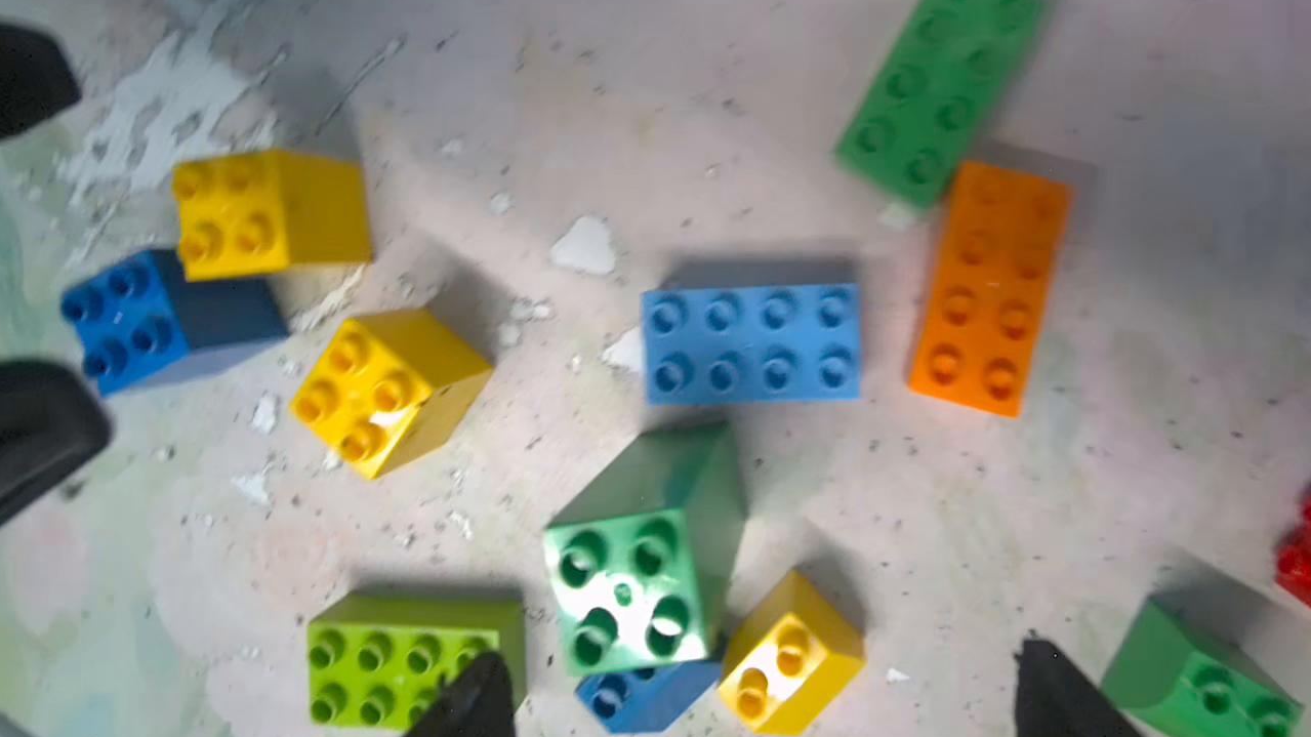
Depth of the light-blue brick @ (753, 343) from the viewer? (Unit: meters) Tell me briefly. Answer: From the lens, the light-blue brick @ (753, 343) is about 0.204m away.
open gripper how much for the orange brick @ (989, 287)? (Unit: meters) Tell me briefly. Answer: The breadth of the orange brick @ (989, 287) is about 0.033m.
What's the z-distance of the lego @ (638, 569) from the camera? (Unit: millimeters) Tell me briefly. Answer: The distance between the lens and the lego @ (638, 569) is 145mm.
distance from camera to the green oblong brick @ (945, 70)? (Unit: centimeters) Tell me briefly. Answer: The distance between the lens and the green oblong brick @ (945, 70) is 19.5cm.
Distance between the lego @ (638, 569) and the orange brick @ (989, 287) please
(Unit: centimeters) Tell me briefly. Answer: Measured in 3D, the distance from the lego @ (638, 569) to the orange brick @ (989, 287) is 11.8cm.
